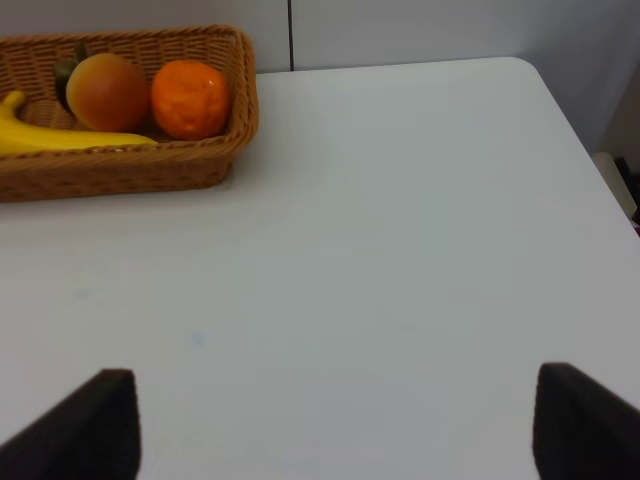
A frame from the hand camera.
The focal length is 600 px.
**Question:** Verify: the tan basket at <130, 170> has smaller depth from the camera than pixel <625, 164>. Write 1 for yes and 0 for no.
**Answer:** 1

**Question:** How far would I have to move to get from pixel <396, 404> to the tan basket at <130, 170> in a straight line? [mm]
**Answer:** 268 millimeters

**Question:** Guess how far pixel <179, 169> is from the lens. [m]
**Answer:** 0.482 meters

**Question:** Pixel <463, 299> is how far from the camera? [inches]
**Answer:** 17.0 inches

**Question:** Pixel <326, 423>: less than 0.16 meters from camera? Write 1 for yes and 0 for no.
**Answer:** 0

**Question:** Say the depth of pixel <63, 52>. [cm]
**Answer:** 57.8 centimeters

